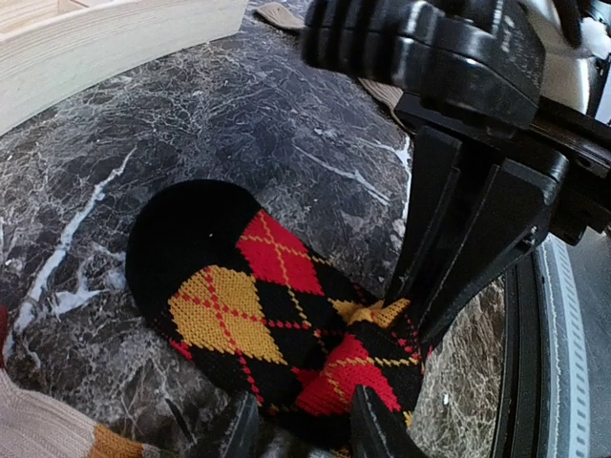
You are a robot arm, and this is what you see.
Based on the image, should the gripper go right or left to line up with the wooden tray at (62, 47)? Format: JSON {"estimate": "left"}
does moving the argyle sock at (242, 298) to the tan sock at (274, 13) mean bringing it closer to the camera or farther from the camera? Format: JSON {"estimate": "farther"}
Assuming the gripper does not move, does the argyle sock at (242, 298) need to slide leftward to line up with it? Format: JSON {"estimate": false}
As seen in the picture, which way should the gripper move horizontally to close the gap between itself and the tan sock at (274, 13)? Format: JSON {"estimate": "left"}
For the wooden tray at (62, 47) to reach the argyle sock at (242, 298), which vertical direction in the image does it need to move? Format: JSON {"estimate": "down"}
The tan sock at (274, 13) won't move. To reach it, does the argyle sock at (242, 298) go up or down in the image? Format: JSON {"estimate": "up"}
